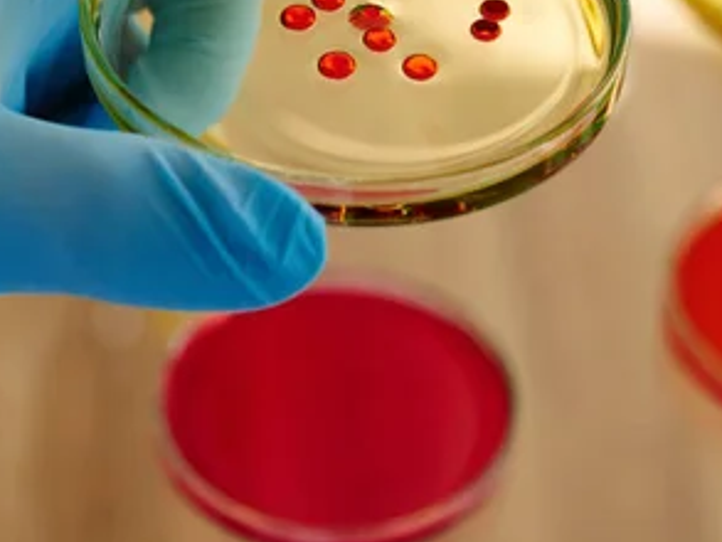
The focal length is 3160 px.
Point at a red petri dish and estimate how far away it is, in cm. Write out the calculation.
Position in the image: (336, 420)
Edge pixels: (166, 424), (511, 417)
Span in the image = √((511 − 166)² + (424 − 417)²) = 345 px
Physical span ≈ 8.6 cm
Depth = focal length × physical span ÷ span in the image = 3160 × 8.6 ÷ 345 = 78.8 cm
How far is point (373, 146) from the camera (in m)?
0.67
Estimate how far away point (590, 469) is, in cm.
79.0
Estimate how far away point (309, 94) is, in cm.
68.3
